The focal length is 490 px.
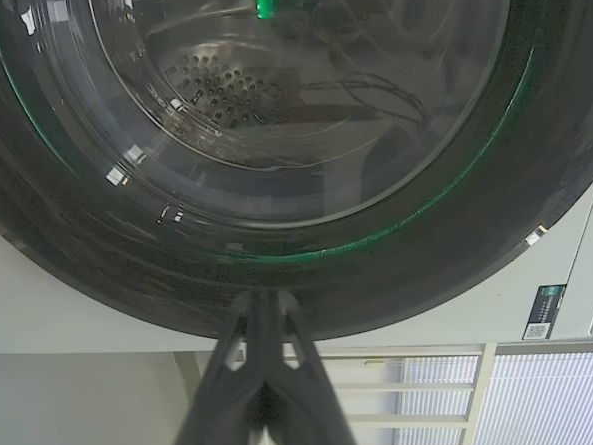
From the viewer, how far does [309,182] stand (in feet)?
1.322

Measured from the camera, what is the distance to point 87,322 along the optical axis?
433mm

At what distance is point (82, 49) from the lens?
1.156ft

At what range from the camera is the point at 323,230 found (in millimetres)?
400

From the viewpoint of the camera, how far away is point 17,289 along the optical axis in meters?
0.426

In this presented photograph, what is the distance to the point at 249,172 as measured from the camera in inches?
16.05

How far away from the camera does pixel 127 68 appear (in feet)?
1.238
